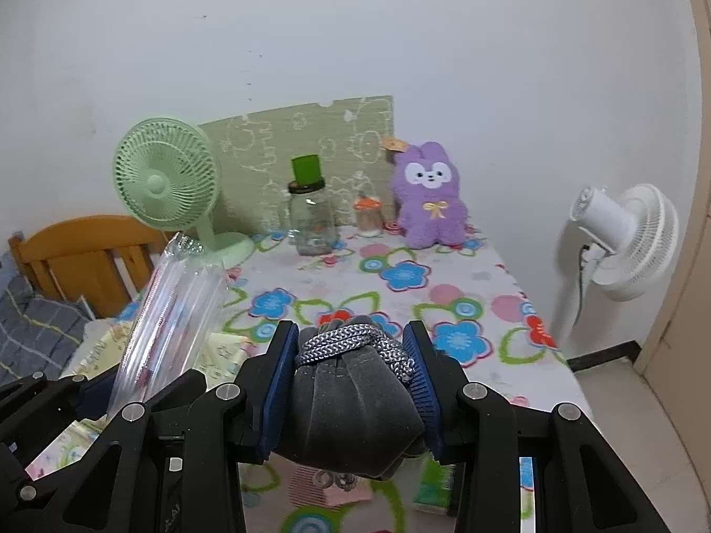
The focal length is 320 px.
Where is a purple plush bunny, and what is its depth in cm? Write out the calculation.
Position in the image: (429, 196)
Edge pixels: (392, 196), (460, 187)
Apparent span = sqrt((460 - 392)^2 + (196 - 187)^2) = 69 px
True span: about 13.3 cm
Distance from the camera = focal length * true span / apparent span = 320 * 13.3 / 69 = 61.7 cm
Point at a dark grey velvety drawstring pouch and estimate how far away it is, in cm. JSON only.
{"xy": [353, 413], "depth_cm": 8.4}
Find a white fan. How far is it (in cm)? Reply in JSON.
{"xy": [625, 241], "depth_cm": 51.3}
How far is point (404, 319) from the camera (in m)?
0.422
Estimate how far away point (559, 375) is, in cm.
28.8
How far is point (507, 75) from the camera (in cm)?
57.0
